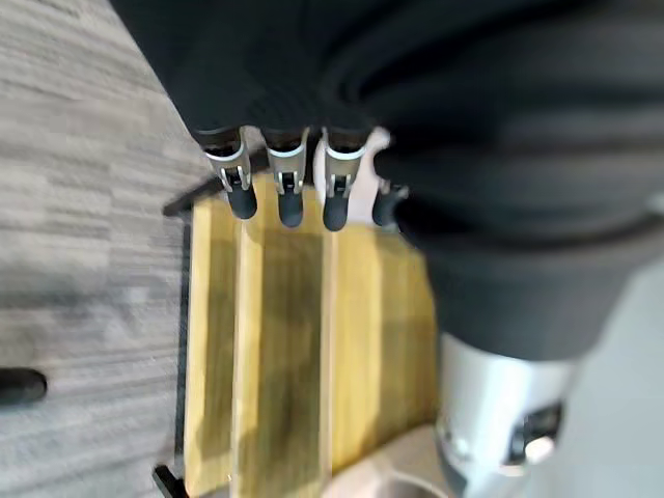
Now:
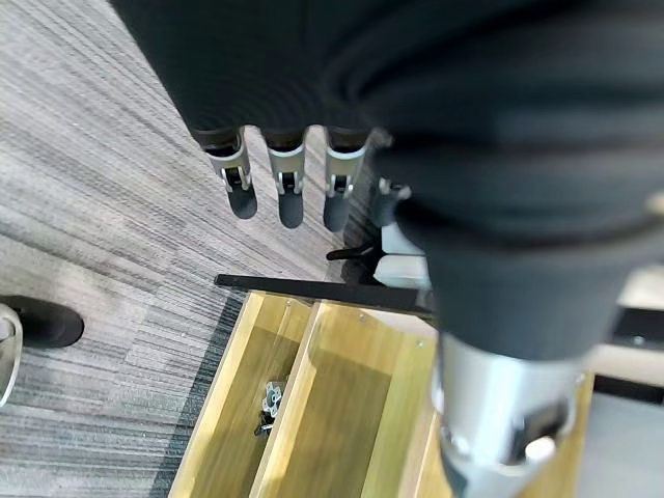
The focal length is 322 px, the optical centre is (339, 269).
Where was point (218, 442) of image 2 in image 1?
[216, 344]
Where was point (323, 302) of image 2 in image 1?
hidden
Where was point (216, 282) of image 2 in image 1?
[164, 214]
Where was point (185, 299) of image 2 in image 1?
[140, 238]
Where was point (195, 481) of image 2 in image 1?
[207, 379]
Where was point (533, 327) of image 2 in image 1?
on the gripper
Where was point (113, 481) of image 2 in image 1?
[142, 401]
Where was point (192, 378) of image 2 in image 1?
[178, 305]
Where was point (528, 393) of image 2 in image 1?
on the gripper
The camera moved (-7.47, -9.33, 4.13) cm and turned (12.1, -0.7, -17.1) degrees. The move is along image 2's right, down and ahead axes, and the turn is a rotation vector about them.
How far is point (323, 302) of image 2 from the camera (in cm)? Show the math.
Match in image 1: hidden, so can't triangulate
Estimated depth: about 42.3 cm
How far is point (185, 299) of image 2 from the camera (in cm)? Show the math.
Match in image 1: (140, 238)
Lens distortion: small
Corrected for the turn = (140, 238) rotated by (-12.1, 0.7, 17.1) degrees = (156, 250)
Shift in y = 250 - 299 = -49 px
Pixels from centre = 250 - 269 = -19 px
Depth = (focal length * move down - pixels from centre * move ahead) / shift = (322 * (-9.33) - (-19) * 4.13) / (-49) = (-3004.26 - (-78.47)) / (-49) = -2925.79 / (-49) = 59.7 cm
